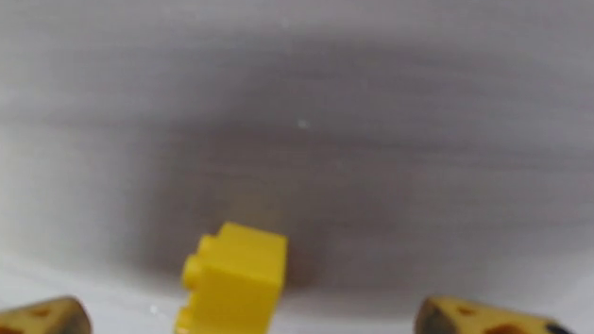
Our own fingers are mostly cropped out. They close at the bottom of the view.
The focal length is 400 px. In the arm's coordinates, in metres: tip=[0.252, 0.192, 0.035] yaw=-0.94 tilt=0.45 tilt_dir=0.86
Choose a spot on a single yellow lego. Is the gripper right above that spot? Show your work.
Single yellow lego: pixel (234, 295)
Going straight down, the gripper lands at: (266, 327)
Offset right in the picture ~ -0.007 m
Offset up in the picture ~ 0.011 m
Picture right, in the arm's axes = (cos(yaw), sin(yaw)) = (cos(-0.94), sin(-0.94)) = (0.590, -0.808)
Picture up, in the arm's axes = (-sin(yaw), cos(yaw)) = (0.808, 0.590)
Move = offset right * picture right + offset up * picture up = -0.007 * (0.590, -0.808) + 0.011 * (0.808, 0.590) = (0.005, 0.012) m
Goal = tip + move = (0.252, 0.192) + (0.005, 0.012) = (0.257, 0.204) m
Distance to move = sqrt(0.005**2 + 0.012**2) = 0.013 m
Lined up (within 0.02 m)? 0.013 < 0.02, so yes
